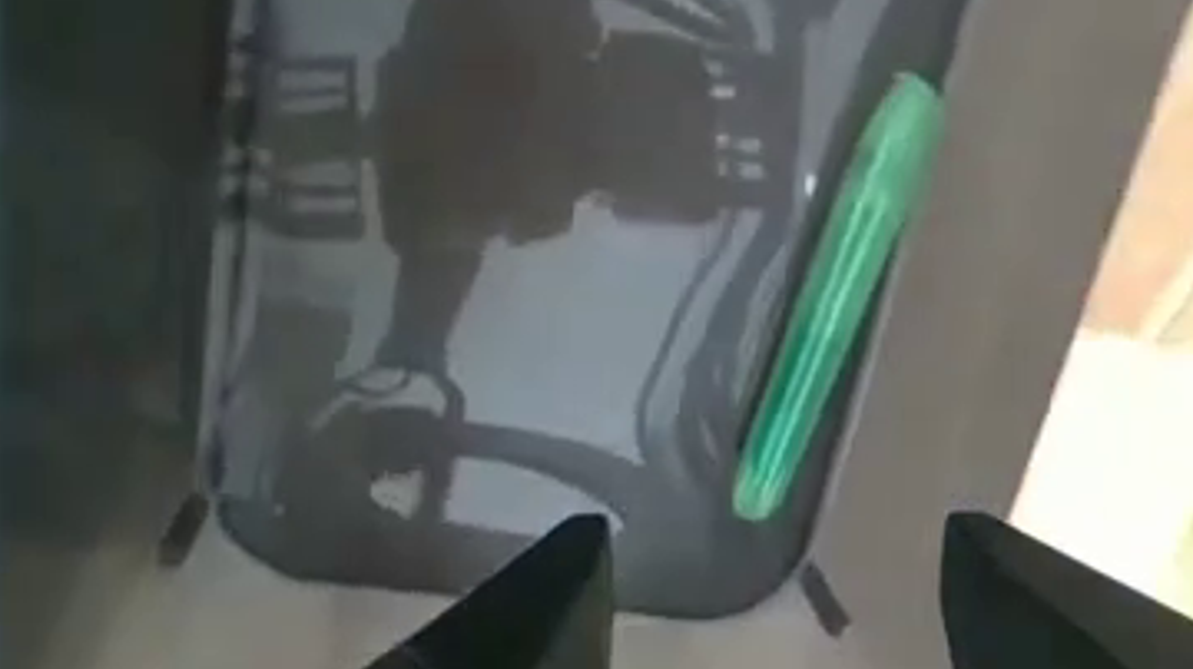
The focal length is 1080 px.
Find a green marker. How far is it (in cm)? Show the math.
Position in the image: (826, 283)
Endpoints: (740, 518), (926, 82)
Size in pixels = √((926 - 740)² + (518 - 82)²) = 474 px
Actual size ≈ 9.2 cm
Depth = focal length × actual size / size in pixels = 1080 × 9.2 / 474 = 21.0 cm
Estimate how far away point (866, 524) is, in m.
0.23
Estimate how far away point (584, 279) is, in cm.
19.9
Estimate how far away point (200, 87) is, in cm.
17.0
